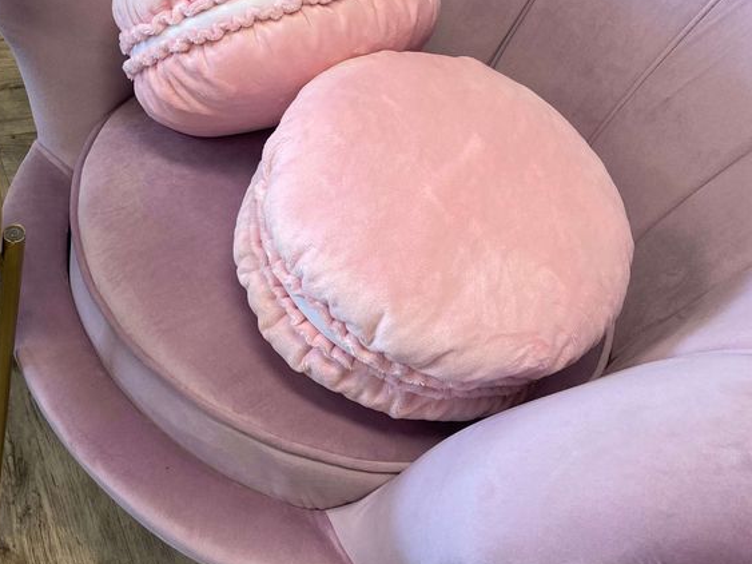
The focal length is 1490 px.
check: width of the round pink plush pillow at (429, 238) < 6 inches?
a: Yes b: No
b
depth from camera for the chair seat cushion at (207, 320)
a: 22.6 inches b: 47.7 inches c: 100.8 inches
b
